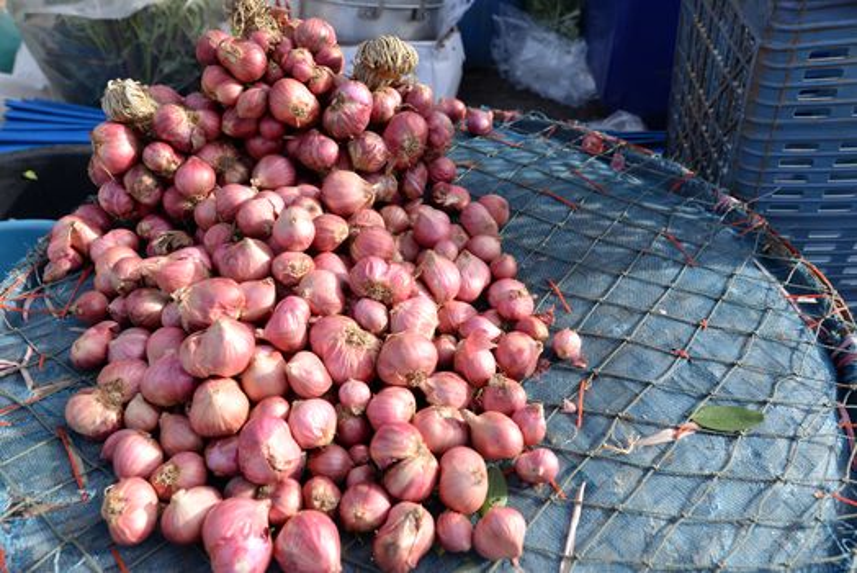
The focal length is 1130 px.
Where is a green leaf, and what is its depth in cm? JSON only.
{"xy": [726, 418], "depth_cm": 66.2}
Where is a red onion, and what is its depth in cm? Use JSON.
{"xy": [218, 349], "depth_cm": 60.1}
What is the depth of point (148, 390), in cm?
62.6
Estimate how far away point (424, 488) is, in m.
0.596
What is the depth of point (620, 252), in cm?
78.4
